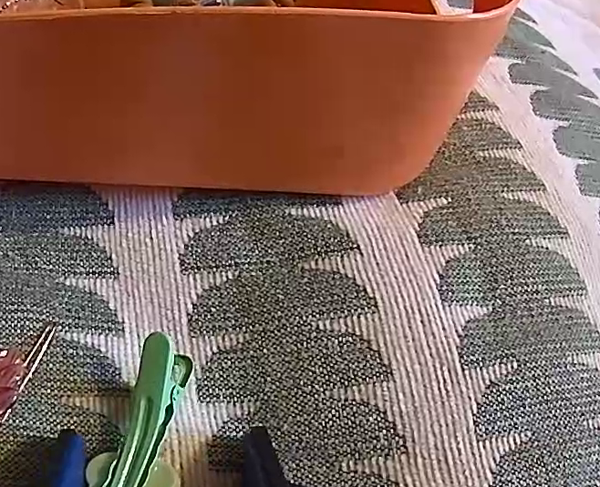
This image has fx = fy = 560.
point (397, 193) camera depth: 15.9cm
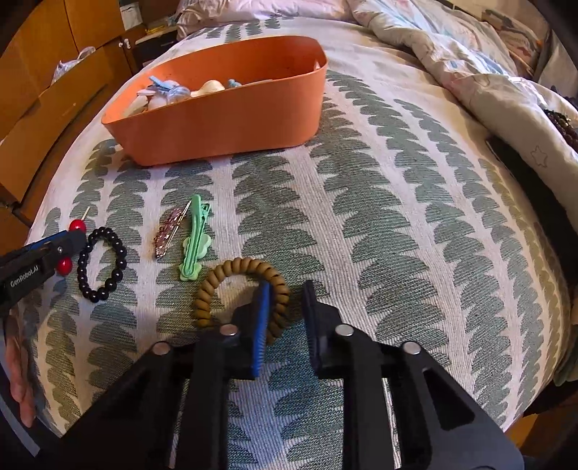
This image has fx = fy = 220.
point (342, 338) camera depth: 7.3cm
